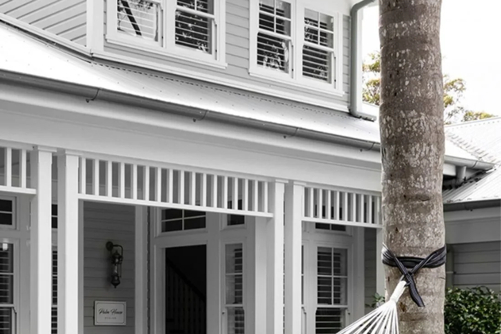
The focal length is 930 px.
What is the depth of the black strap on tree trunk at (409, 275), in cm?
385.7
